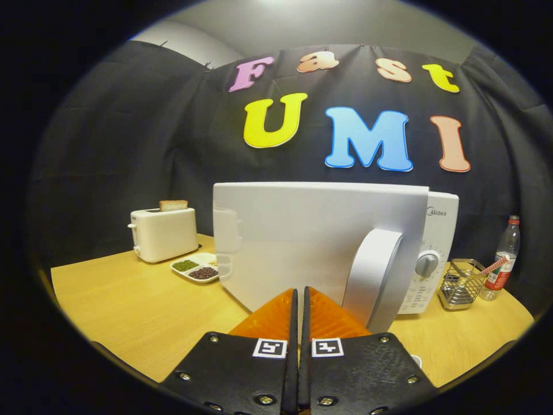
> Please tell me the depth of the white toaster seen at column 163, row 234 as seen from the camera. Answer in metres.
0.488 metres from the camera.
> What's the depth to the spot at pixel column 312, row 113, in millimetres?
686 millimetres or so.
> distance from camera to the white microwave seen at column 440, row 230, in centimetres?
Roughly 17.7 centimetres.
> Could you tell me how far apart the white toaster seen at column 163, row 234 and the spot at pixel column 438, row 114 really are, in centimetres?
113.5 centimetres
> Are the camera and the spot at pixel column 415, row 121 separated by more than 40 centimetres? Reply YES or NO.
YES.
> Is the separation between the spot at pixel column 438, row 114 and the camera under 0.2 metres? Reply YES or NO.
NO.
